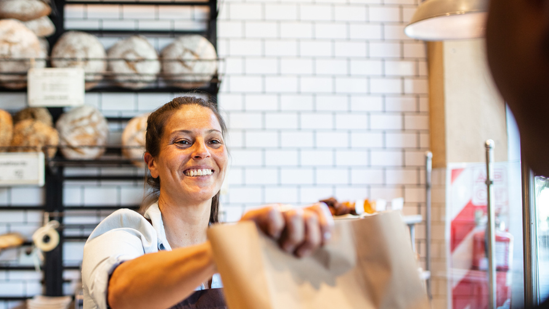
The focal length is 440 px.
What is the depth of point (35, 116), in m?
2.643
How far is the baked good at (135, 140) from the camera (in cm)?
262.5
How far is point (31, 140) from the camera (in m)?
2.533
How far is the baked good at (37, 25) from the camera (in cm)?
270.9
